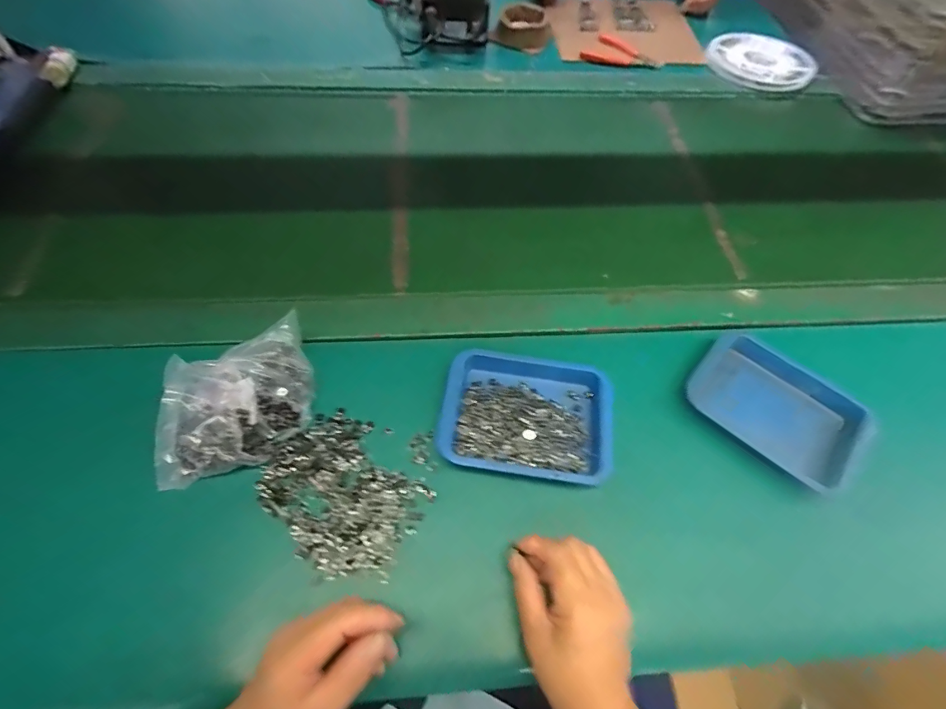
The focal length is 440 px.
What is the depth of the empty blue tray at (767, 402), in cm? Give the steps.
Edge pixels: (701, 359), (854, 457)
Physical size: about 18.3 cm
Apparent size = sqrt((854 - 701)^2 + (457 - 359)^2) = 182 px
Depth = focal length * physical size / apparent size = 440 * 18.3 / 182 = 44.2 cm
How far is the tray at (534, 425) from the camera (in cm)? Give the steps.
Edge pixels: (441, 405), (612, 432)
Physical size: about 16.6 cm
Apparent size = sqrt((612 - 441)^2 + (432 - 405)^2) = 173 px
Depth = focal length * physical size / apparent size = 440 * 16.6 / 173 = 42.2 cm
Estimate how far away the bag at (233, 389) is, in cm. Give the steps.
Edge pixels: (154, 429), (314, 378)
Physical size: about 14.5 cm
Apparent size = sqrt((314 - 154)^2 + (429 - 378)^2) = 168 px
Depth = focal length * physical size / apparent size = 440 * 14.5 / 168 = 38.0 cm
